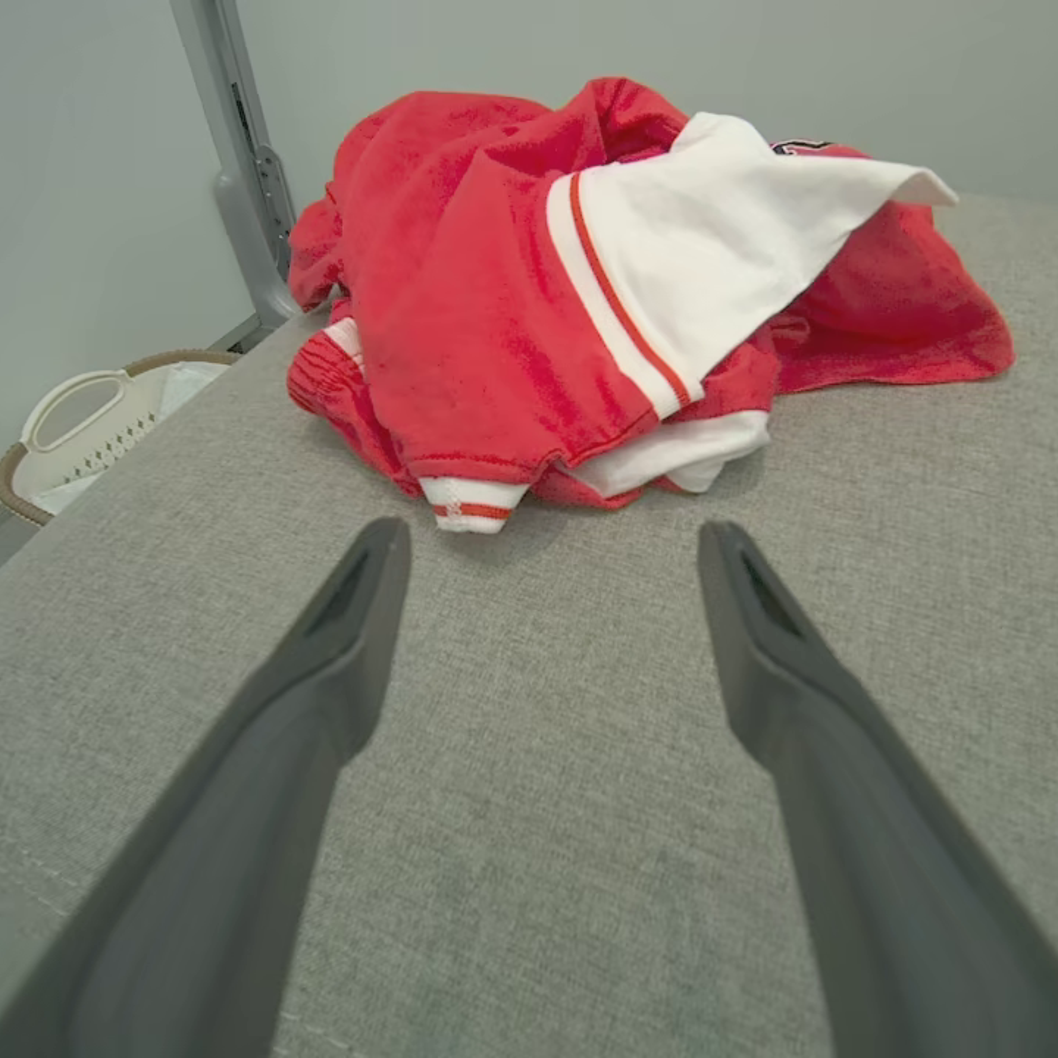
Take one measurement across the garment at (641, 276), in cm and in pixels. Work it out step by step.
Actual size ≈ 20.8 cm
Opposite edges: (312, 338), (933, 223)
Size in the image = √((933 - 312)² + (338 - 223)²) = 632 px
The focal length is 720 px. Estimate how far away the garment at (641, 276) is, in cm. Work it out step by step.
Distance from the camera = focal length × actual size / size in the image = 720 × 20.8 / 632 = 23.7 cm
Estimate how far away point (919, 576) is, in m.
0.20
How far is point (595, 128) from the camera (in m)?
0.30
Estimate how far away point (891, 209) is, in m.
0.23
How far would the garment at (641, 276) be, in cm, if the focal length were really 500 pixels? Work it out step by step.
Distance from the camera = focal length × actual size / size in the image = 500 × 20.8 / 632 = 16.5 cm
